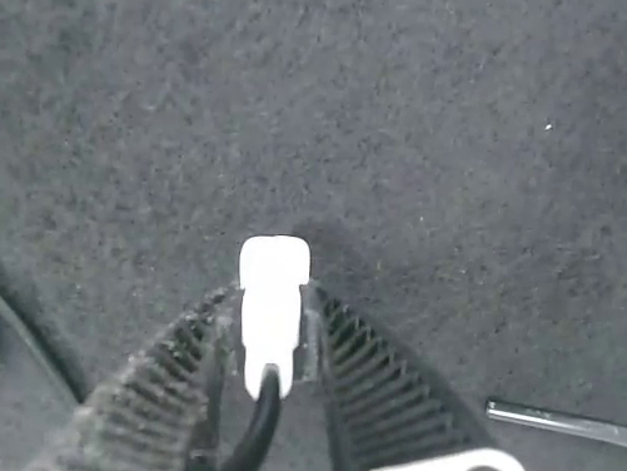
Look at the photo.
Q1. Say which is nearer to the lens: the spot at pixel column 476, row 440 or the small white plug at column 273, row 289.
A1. The spot at pixel column 476, row 440 is closest.

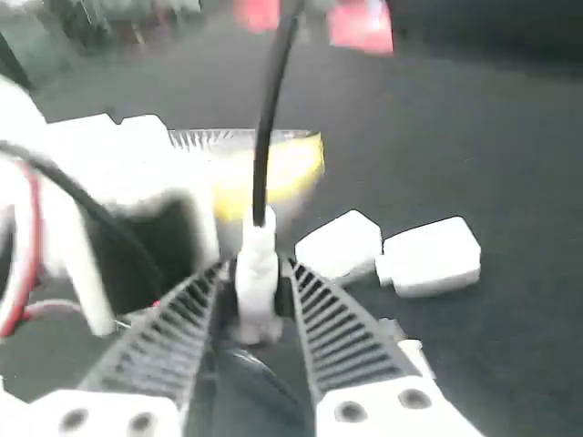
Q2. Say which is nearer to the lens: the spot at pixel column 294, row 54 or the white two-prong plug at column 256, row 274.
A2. The white two-prong plug at column 256, row 274 is closest.

